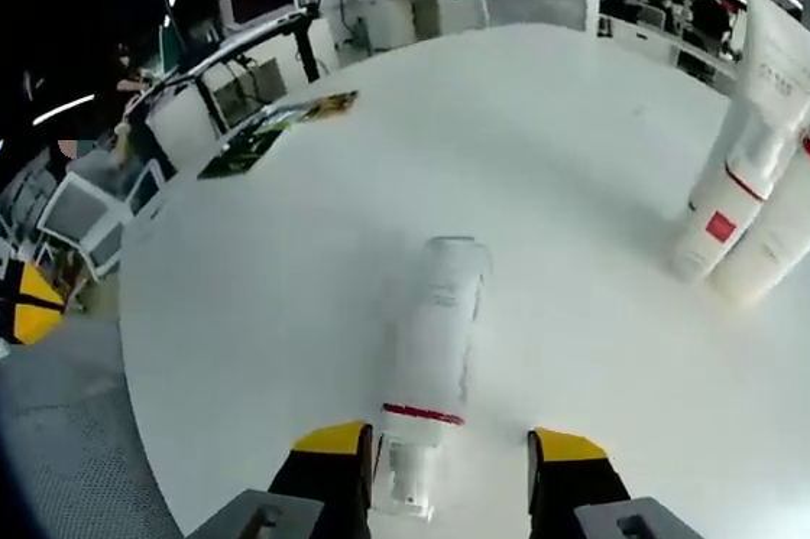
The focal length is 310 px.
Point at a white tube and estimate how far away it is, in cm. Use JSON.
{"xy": [423, 408], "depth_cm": 10.6}
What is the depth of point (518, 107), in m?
0.27
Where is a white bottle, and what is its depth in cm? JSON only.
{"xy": [699, 252], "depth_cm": 12.8}
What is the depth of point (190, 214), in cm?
21.9
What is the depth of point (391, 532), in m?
0.10
